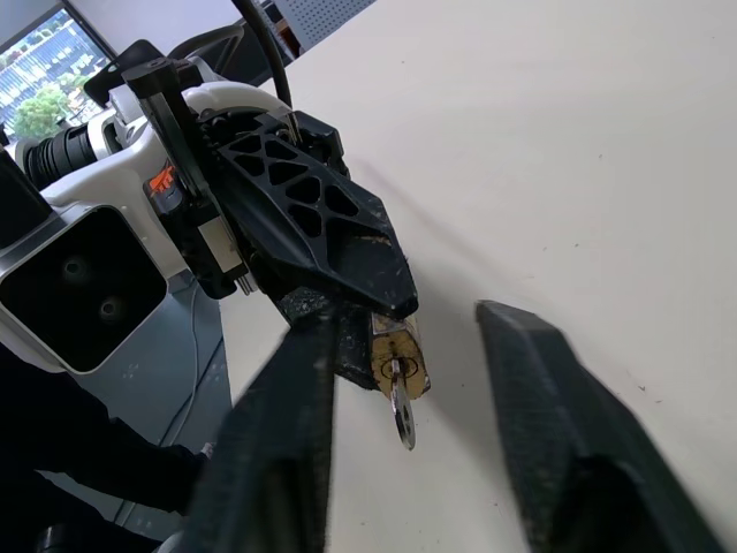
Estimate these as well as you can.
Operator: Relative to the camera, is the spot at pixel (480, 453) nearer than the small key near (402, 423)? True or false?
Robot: False.
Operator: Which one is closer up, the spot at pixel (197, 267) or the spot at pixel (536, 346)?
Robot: The spot at pixel (536, 346).
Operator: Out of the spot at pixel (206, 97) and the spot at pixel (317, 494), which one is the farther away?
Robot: The spot at pixel (206, 97).
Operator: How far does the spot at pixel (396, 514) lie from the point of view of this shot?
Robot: 16.7 centimetres.
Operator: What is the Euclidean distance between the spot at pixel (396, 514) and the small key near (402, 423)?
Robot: 8.9 centimetres.
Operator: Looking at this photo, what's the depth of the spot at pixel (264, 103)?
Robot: 14.8 centimetres.
